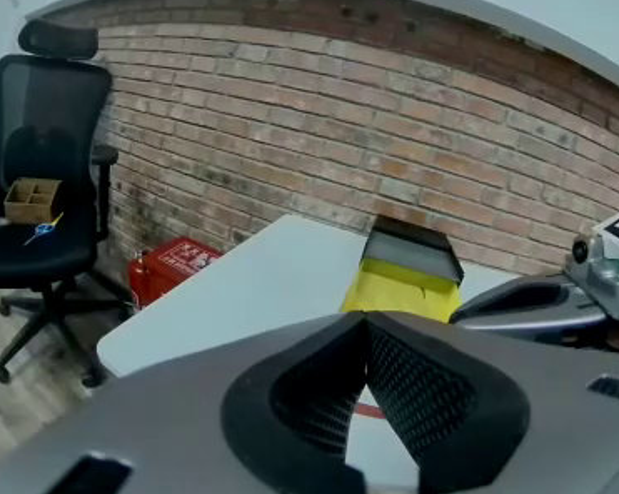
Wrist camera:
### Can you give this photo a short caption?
A gripper's view of a white table beside a brick wall, with an office chair off to the left.

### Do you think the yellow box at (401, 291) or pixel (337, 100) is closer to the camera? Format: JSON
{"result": "yellow box at (401, 291)"}

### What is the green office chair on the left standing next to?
The office chair is actually black, and it stands next to the brick wall.

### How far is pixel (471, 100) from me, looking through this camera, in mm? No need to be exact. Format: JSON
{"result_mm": 510}

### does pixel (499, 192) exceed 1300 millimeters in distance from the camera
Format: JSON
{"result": false}

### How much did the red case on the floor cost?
I can't tell that from a photo.

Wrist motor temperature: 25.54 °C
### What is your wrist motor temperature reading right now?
25.54 °C

